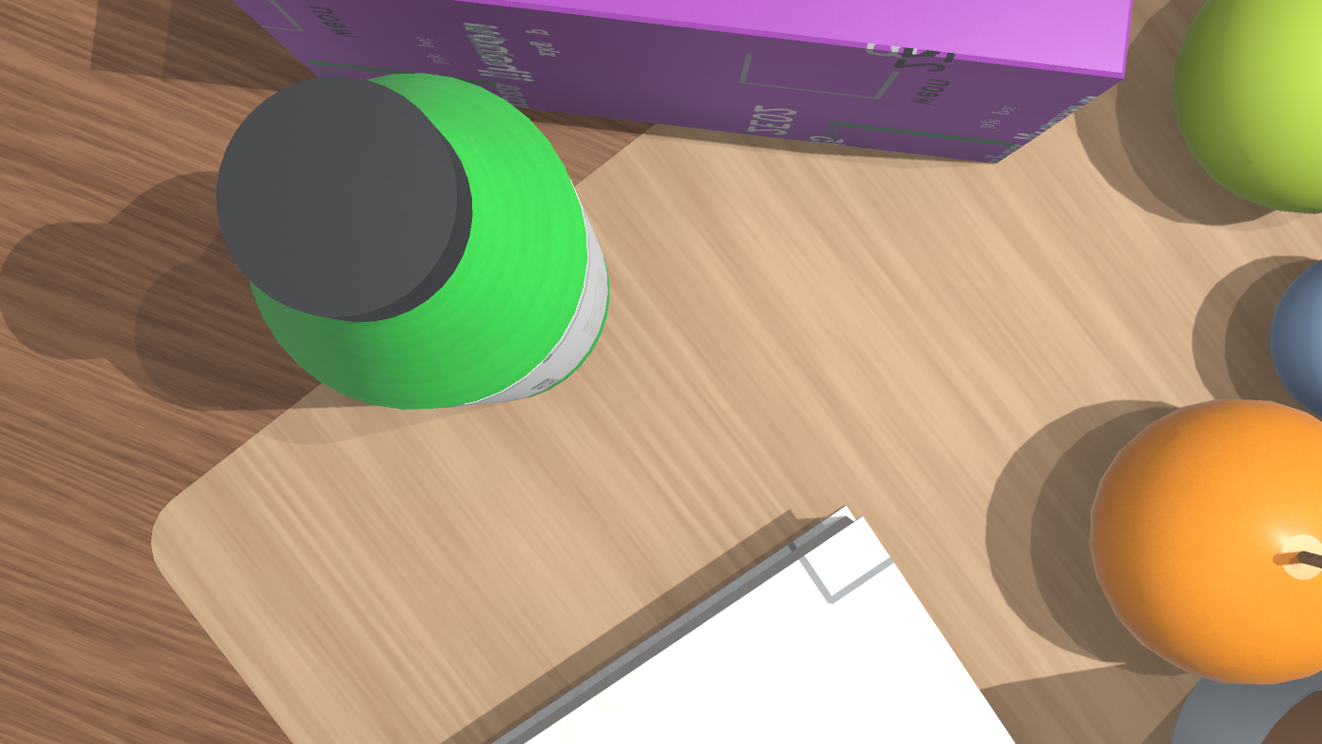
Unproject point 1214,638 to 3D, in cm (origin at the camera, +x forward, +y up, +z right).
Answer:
(26.9, -5.6, 11.6)

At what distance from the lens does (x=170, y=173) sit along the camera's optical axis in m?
0.322

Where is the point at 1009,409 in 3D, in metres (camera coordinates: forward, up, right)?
(0.321, -0.009, 0.087)

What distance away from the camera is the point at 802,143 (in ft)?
1.055

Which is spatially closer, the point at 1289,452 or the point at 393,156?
the point at 393,156

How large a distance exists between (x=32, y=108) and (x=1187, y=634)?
0.300 meters

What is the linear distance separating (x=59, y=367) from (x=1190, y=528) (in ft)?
0.881

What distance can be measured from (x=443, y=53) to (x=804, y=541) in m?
0.145

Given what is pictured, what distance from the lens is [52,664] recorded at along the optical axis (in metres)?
0.321

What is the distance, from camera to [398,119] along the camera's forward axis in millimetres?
160

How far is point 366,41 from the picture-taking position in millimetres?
271

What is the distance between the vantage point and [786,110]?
290 mm

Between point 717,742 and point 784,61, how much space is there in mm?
152

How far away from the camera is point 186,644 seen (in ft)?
1.052

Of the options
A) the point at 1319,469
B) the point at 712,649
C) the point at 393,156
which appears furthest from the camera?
the point at 712,649

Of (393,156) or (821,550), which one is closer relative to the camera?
(393,156)

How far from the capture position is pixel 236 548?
0.321 metres

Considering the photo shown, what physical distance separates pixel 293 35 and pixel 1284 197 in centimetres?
22.1

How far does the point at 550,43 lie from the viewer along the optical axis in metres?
0.255

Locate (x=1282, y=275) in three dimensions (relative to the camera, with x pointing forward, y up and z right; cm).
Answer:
(32.1, 2.4, 15.5)

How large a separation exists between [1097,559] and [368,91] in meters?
0.205

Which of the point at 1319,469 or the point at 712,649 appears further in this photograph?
the point at 712,649

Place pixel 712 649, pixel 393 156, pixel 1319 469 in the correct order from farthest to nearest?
pixel 712 649 > pixel 1319 469 > pixel 393 156
